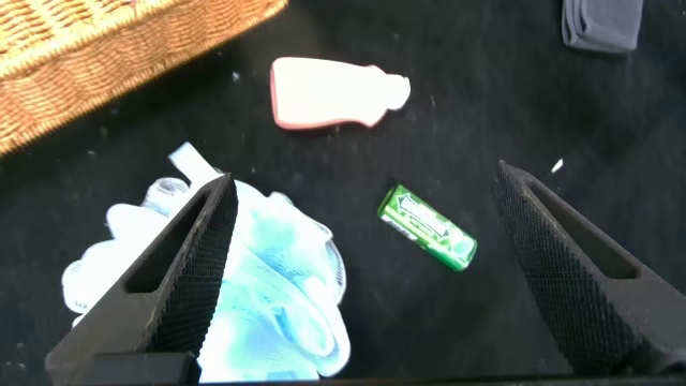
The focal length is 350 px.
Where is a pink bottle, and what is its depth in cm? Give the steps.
Pixel: (327, 92)
Endpoints: (340, 62), (340, 122)
Size in the image = 122 - 62 = 60 px
Physical size ~ 4.7 cm
Depth = focal length * physical size / size in the image = 350 * 4.7 / 60 = 27.4 cm
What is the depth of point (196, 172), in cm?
23.0
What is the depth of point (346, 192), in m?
0.274
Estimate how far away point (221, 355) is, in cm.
13.9
